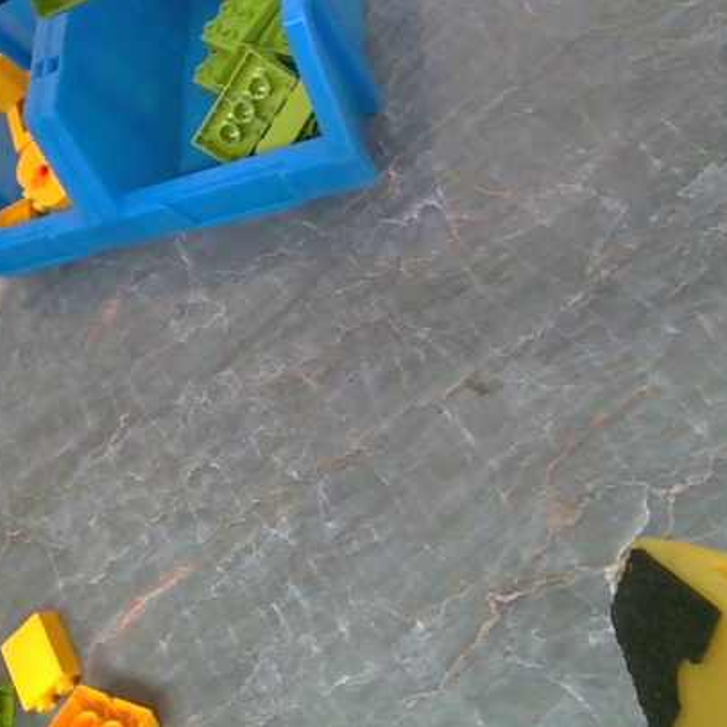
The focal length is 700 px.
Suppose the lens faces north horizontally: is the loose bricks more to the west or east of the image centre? west
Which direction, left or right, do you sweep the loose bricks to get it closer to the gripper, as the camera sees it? right
